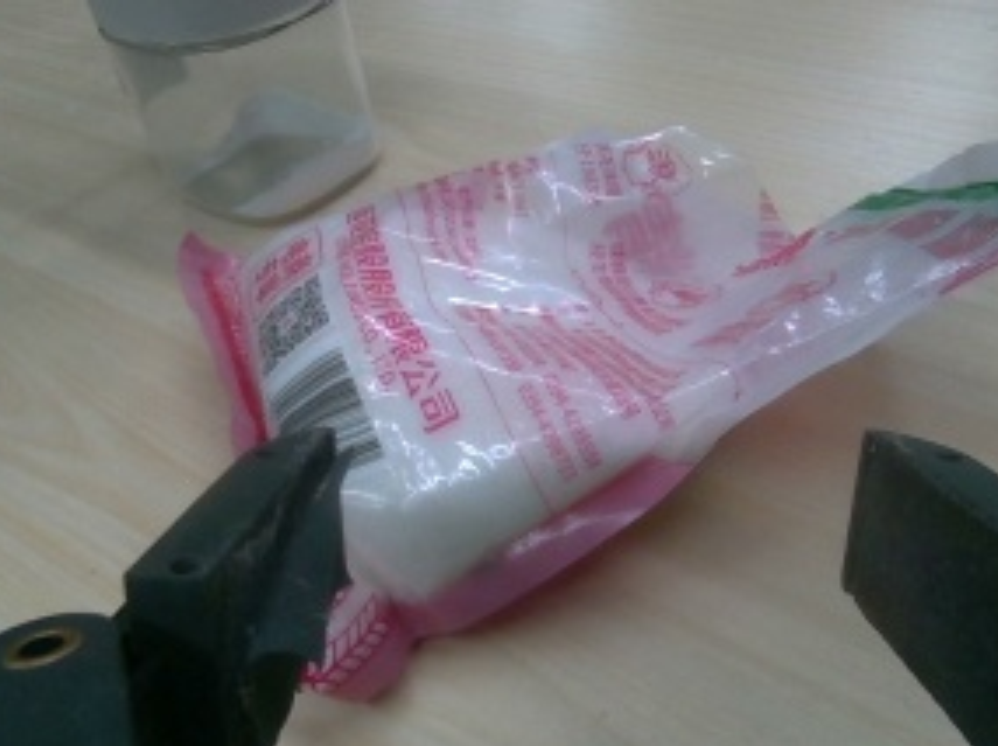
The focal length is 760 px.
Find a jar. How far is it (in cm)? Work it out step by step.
Location: (246, 96)
Edges: (138, 112), (369, 112)
Apparent span = 369 − 138 = 231 px
Actual span ≈ 8.2 cm
Depth = focal length × actual span / apparent span = 760 × 8.2 / 231 = 27.0 cm
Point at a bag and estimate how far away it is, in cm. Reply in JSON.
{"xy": [537, 330], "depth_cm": 16.9}
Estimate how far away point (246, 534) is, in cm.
7.3
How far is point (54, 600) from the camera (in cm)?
18.0
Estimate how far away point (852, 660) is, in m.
0.154
